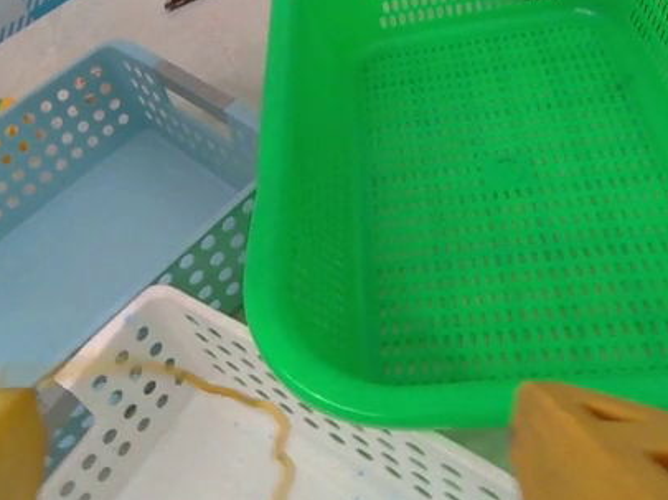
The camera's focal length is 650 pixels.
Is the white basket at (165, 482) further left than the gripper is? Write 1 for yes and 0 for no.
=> 1
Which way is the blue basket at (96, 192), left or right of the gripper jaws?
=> left
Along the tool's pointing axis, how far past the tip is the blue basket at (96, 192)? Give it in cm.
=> approximately 36.7 centimetres
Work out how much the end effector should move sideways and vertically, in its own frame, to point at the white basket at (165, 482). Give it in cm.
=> left 5.4 centimetres; down 21.3 centimetres
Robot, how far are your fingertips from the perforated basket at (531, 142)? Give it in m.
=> approximately 0.367 metres
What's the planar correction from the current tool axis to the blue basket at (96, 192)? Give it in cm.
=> left 13.2 centimetres; down 15.3 centimetres
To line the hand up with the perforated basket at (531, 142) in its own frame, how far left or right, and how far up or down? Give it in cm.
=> right 16.7 centimetres; down 8.9 centimetres
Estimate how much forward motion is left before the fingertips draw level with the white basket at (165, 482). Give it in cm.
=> approximately 15.9 centimetres
